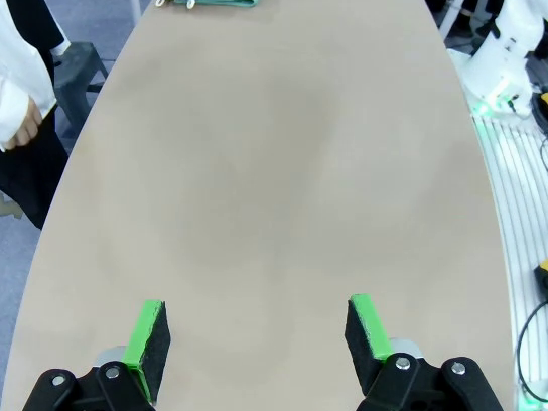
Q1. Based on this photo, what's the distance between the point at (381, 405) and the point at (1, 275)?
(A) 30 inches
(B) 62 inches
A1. (B)

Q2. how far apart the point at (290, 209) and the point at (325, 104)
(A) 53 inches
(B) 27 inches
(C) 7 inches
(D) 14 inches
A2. (C)

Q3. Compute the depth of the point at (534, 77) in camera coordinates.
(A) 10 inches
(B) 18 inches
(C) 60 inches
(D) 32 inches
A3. (D)

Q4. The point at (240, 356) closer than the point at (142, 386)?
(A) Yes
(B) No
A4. (B)

